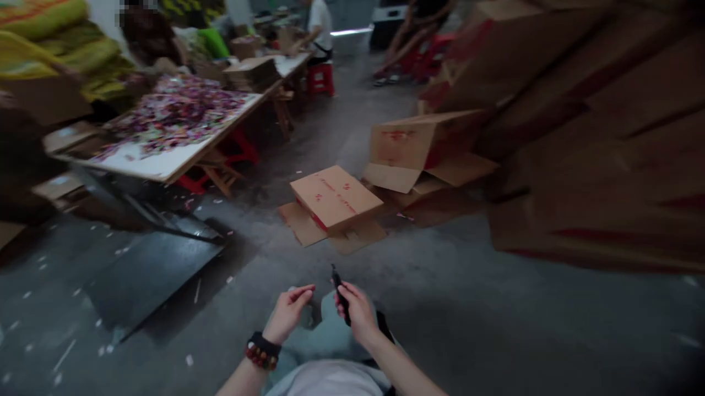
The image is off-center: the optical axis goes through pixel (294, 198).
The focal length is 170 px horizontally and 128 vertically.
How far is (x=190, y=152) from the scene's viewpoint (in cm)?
97.5

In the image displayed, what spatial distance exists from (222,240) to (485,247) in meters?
1.717

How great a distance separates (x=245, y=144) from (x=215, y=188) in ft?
2.097

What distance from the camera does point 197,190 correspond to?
5.293 ft

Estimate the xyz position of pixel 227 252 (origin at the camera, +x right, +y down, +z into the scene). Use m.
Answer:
(-0.494, 0.536, 1.275)

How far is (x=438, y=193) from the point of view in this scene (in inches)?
41.74

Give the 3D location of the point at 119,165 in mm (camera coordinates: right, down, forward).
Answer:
(-1073, -263, 1056)

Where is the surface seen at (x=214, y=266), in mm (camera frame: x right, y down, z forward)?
(-582, 663, 1262)

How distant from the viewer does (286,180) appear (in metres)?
1.539

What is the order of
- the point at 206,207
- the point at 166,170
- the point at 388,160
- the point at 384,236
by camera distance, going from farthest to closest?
the point at 206,207 → the point at 384,236 → the point at 388,160 → the point at 166,170

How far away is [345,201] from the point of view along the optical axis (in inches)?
39.48

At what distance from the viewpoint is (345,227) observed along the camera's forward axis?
3.457ft

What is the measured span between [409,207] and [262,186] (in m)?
1.148

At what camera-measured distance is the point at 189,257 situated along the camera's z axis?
3.671ft

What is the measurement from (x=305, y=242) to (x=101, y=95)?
2.128 m

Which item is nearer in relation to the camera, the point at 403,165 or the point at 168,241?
the point at 403,165

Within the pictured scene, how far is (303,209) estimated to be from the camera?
1378 mm

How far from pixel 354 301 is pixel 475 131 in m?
1.345

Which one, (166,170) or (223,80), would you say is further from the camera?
(223,80)

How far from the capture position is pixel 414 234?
1187 mm

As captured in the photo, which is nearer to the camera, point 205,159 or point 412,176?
point 412,176

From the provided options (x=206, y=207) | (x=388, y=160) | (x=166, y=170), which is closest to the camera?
(x=166, y=170)

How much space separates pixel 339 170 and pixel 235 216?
3.159 feet
